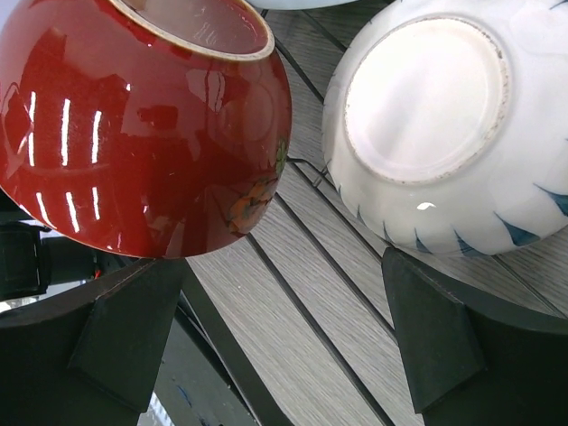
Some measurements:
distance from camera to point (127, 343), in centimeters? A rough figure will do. 10 centimeters
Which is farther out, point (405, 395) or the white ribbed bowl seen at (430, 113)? point (405, 395)
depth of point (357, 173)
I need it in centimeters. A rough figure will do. 13 centimeters
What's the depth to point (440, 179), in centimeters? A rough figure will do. 11 centimeters
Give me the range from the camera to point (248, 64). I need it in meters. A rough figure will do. 0.11 meters
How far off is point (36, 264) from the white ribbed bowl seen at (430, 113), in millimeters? 456 millimeters
